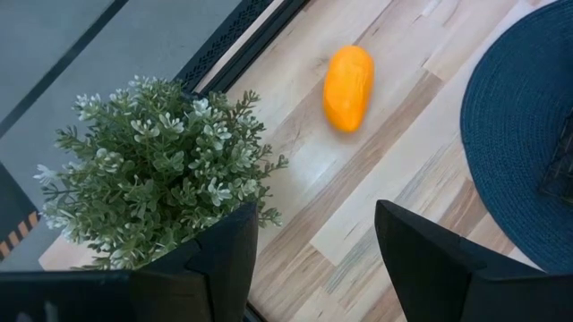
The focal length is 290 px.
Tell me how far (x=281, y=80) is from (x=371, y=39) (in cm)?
13.7

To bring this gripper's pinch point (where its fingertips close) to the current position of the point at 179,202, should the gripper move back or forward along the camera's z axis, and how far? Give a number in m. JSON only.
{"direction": "forward", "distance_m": 0.104}

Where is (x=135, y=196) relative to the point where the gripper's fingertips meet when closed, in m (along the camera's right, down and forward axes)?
(-0.114, 0.003, 0.084)

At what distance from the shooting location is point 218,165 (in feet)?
0.73

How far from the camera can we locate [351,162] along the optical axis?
14.71 inches

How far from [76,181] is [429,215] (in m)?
0.35

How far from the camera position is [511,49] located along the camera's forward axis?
14.42 inches

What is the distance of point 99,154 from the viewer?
0.18 meters

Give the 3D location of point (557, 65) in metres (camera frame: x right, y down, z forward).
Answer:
(0.330, -0.121, 0.354)

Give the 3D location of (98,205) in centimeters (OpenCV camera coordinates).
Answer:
(-13.0, 2.8, 19.6)

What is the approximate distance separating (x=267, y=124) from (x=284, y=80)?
6.9 cm

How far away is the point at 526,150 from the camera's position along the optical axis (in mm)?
341

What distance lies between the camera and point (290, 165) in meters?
0.39

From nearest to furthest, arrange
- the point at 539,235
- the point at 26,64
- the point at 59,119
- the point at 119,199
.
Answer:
the point at 119,199, the point at 539,235, the point at 59,119, the point at 26,64

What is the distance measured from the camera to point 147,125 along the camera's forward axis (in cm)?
19.3

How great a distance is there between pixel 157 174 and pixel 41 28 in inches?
83.89

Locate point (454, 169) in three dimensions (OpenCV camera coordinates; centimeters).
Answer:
(20.1, 0.7, 35.1)

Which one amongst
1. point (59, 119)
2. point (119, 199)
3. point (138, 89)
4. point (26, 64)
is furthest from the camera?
point (26, 64)

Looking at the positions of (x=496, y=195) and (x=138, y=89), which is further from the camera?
(x=496, y=195)

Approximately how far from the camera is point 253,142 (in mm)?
249

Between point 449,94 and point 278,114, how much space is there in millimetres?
224

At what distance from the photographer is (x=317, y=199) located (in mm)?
372

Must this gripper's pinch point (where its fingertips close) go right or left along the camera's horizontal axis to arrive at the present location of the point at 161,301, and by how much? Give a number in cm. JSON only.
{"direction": "left", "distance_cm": 3.0}

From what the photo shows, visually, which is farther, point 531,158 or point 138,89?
point 531,158

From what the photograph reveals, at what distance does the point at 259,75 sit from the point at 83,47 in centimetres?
168.2

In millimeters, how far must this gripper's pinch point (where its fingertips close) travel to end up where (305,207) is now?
265

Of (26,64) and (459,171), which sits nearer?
(459,171)
